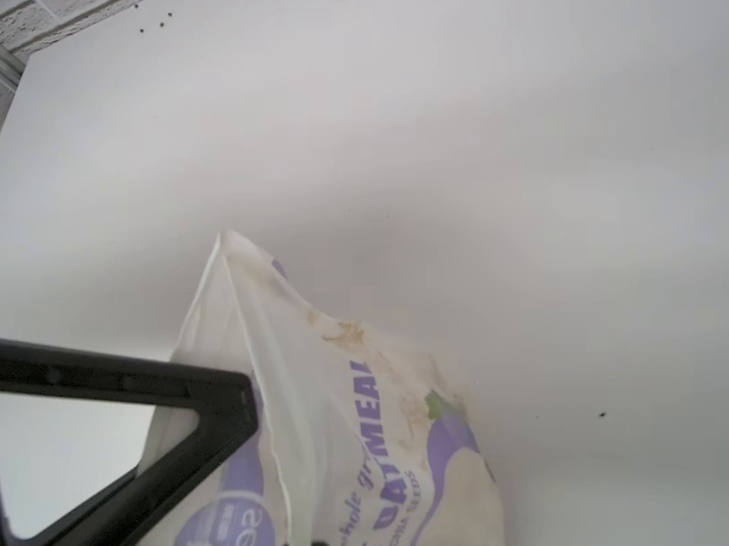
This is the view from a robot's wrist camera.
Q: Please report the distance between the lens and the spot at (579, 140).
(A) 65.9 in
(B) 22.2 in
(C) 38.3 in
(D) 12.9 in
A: (D) 12.9 in
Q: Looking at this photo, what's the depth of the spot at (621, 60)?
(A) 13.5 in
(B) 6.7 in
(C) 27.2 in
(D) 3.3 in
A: (A) 13.5 in
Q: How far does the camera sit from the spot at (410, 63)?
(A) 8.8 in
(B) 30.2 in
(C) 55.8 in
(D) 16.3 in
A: (D) 16.3 in
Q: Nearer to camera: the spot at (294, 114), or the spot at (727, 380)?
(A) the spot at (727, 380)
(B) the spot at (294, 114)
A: (A) the spot at (727, 380)
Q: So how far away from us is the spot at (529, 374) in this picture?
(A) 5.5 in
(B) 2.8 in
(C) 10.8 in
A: (C) 10.8 in
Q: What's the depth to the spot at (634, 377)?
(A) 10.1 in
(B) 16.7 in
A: (A) 10.1 in
